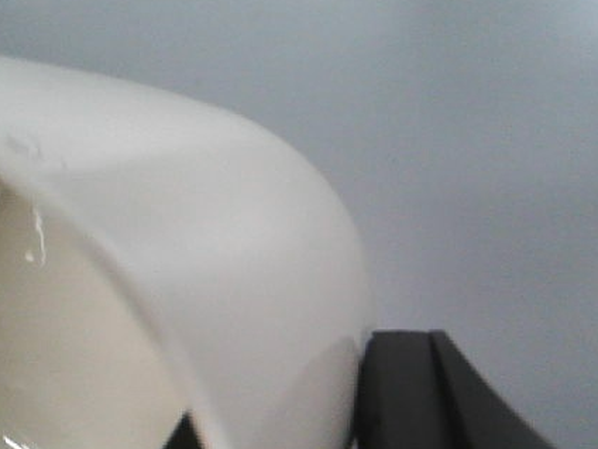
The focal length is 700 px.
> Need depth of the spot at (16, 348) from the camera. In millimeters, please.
About 163 millimeters.
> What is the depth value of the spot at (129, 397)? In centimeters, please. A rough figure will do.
16 centimeters from the camera.
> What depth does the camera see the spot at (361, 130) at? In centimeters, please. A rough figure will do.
Approximately 143 centimeters.
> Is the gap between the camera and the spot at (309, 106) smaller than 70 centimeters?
no
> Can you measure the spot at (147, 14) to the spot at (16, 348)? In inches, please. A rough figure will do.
My estimate is 70 inches.
